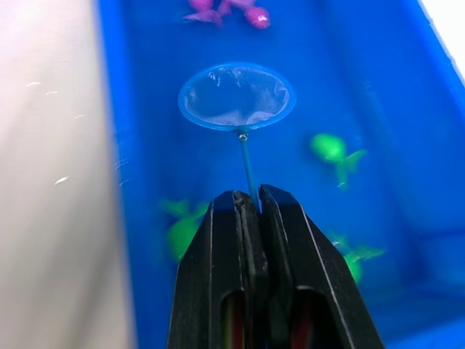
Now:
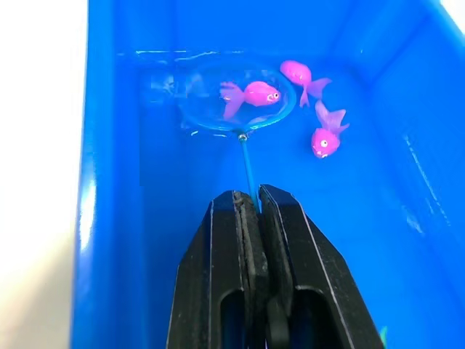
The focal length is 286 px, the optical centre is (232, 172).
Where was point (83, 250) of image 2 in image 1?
moved
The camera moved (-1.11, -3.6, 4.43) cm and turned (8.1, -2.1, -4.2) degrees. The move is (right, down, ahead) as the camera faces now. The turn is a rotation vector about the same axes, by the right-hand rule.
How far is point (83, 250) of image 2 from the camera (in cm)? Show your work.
Match in image 1: it moved, so can't triangulate
Depth ≈ 7.3 cm
